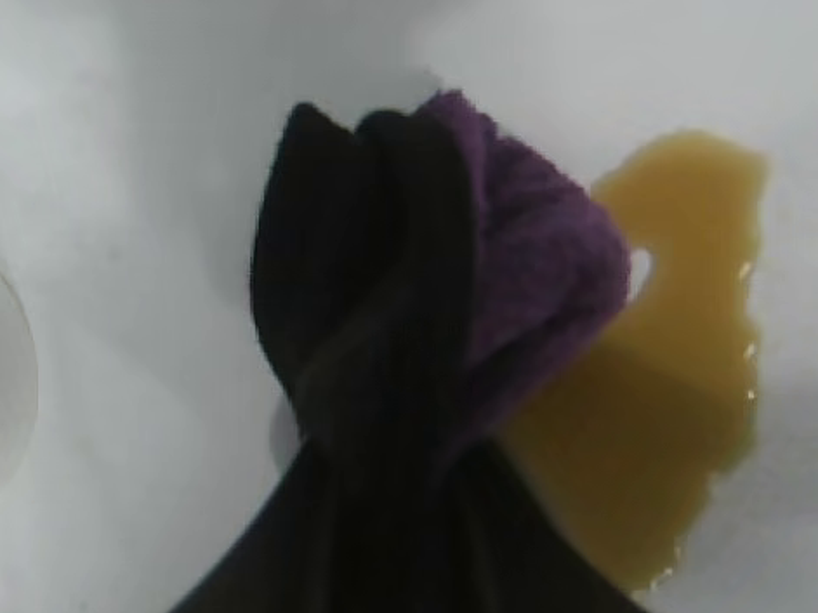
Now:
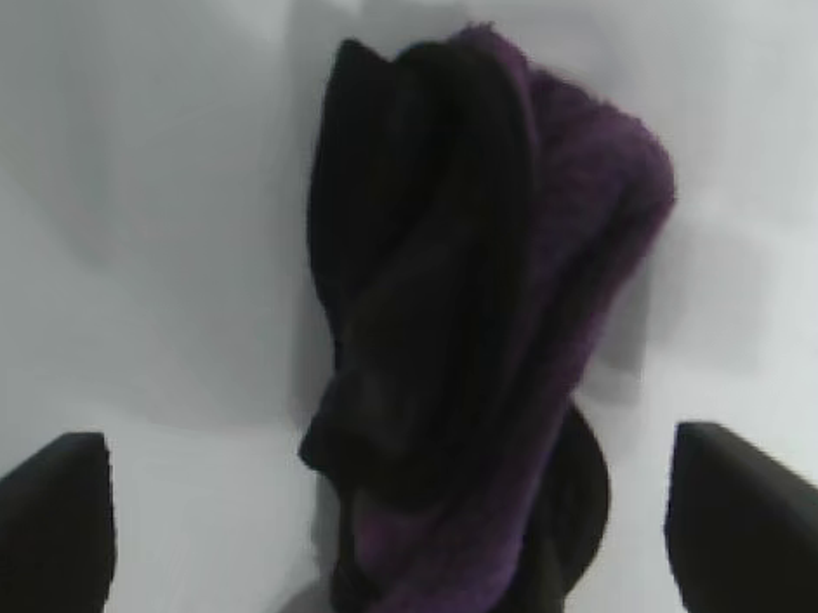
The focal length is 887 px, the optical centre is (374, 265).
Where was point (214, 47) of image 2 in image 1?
out of view
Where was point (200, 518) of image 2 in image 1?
out of view
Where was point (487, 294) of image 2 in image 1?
moved
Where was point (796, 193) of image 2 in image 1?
out of view
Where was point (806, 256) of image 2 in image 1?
out of view
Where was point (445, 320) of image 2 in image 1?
moved
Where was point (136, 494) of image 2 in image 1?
out of view
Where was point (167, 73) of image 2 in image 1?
out of view
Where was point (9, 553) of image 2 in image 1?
on the gripper
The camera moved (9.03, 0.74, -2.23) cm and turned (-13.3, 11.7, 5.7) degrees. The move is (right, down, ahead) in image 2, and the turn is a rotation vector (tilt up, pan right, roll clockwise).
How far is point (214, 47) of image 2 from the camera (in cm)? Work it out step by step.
Match in image 1: out of view, so can't triangulate
Depth ~ 14.4 cm
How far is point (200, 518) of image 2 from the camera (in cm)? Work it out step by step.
Match in image 1: out of view, so can't triangulate
Depth ~ 17.2 cm
